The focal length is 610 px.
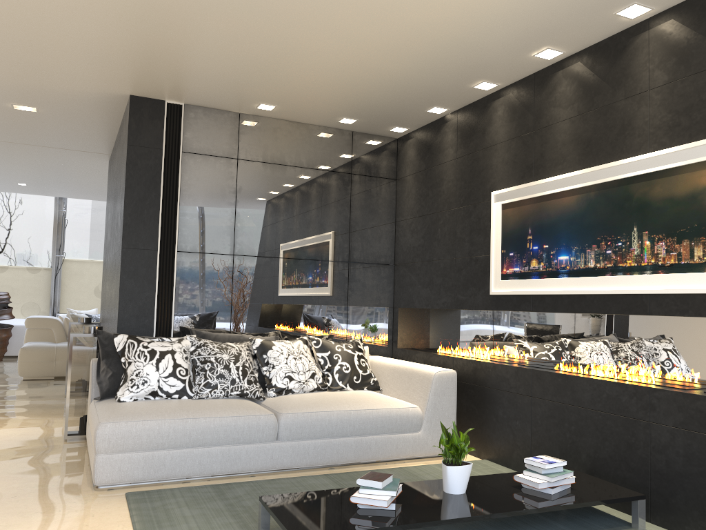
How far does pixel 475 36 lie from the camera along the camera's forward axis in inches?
154

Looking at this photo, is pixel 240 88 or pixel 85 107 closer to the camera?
pixel 240 88

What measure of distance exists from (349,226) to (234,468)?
273 cm

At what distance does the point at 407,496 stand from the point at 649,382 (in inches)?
64.6

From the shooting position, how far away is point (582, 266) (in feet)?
12.9

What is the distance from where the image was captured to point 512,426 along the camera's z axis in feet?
14.7

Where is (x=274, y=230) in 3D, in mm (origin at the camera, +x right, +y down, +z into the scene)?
(-728, -324, 5690)

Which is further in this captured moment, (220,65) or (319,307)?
(319,307)

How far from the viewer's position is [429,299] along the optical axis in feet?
18.3

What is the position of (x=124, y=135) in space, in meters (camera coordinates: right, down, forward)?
(-2.07, -1.17, 5.53)

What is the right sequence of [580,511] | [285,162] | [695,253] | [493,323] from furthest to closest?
[285,162]
[493,323]
[580,511]
[695,253]

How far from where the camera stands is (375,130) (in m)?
6.04

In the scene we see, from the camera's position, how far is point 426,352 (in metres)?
5.62

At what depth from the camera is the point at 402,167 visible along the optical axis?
6.18m

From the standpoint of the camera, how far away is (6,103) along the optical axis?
219 inches

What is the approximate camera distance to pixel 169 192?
17.4ft

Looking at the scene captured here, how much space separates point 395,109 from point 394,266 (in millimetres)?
1615

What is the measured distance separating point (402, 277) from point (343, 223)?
31.0 inches

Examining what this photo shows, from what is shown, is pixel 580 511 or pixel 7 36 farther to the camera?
pixel 7 36

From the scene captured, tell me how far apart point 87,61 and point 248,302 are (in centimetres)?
234

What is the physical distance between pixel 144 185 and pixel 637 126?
3818mm

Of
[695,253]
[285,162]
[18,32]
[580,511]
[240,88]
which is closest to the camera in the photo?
[695,253]

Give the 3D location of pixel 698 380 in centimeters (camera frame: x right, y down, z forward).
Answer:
(202, 68, 358)
